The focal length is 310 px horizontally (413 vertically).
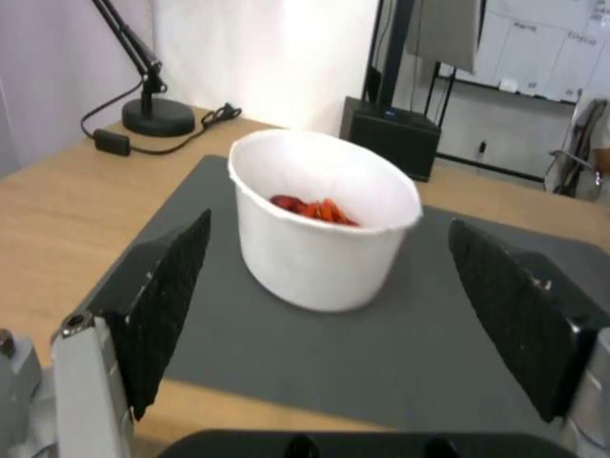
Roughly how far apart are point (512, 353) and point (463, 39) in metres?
1.860

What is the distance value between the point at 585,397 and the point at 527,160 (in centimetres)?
372.1

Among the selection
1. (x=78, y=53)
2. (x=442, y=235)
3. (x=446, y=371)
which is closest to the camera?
(x=446, y=371)

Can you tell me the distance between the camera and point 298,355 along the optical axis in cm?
30.4

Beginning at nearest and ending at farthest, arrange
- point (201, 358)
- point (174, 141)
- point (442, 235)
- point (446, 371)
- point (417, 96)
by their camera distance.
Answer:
point (201, 358) < point (446, 371) < point (442, 235) < point (174, 141) < point (417, 96)

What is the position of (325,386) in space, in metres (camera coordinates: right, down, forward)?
(0.018, 0.109, 0.284)

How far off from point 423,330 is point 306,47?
1.990 ft

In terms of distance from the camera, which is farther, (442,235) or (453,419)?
(442,235)

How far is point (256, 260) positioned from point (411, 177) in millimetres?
474

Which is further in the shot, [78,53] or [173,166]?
[78,53]

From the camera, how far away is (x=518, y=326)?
3.50 inches

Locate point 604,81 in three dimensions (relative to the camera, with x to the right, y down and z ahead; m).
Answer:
(2.578, -0.950, 2.638)

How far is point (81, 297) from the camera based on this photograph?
305mm

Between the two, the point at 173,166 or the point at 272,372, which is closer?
the point at 272,372

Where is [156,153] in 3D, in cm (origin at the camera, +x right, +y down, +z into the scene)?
(-27.2, -10.3, 56.1)

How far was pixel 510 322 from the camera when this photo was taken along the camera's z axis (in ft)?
0.301

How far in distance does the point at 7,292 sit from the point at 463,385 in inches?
17.86

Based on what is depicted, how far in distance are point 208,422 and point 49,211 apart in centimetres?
31.8

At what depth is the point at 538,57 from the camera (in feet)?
8.468

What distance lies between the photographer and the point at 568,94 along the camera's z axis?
2.673 m

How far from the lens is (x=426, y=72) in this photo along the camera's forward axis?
2769 millimetres

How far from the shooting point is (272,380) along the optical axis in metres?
0.279

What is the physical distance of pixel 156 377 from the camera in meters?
0.088
